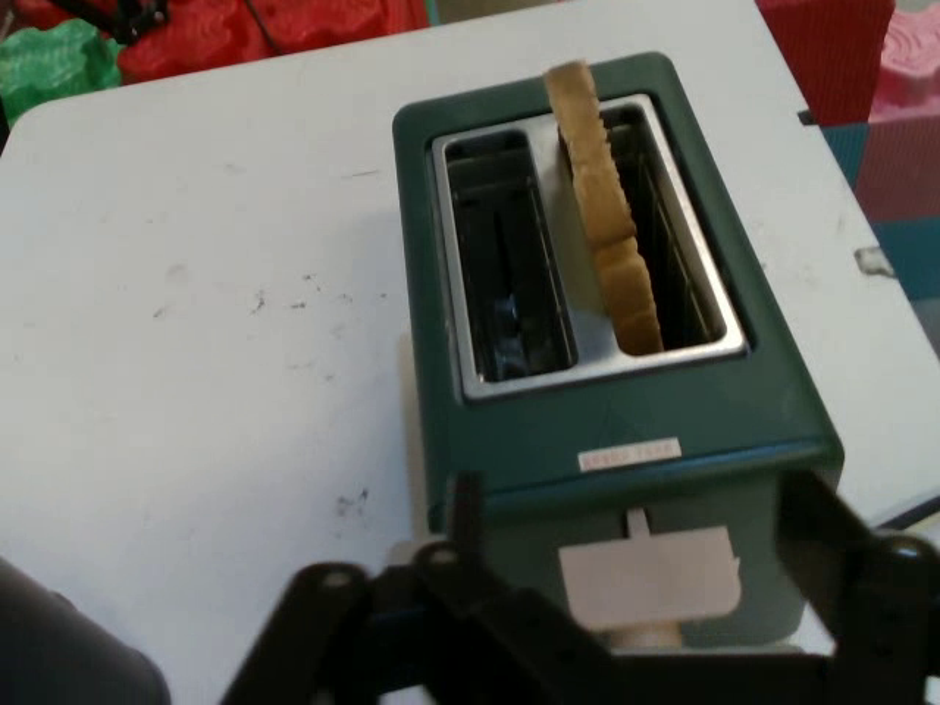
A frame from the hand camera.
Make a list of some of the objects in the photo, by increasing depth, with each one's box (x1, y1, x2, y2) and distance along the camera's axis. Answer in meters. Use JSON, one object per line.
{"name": "bread slice", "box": [545, 62, 662, 355], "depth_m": 0.291}
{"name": "green toaster", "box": [394, 53, 843, 645], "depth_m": 0.299}
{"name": "pink plastic object", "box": [870, 3, 940, 122], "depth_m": 0.930}
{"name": "green plastic bag", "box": [0, 19, 122, 126], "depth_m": 0.948}
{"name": "pink plastic object", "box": [855, 115, 940, 223], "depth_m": 0.993}

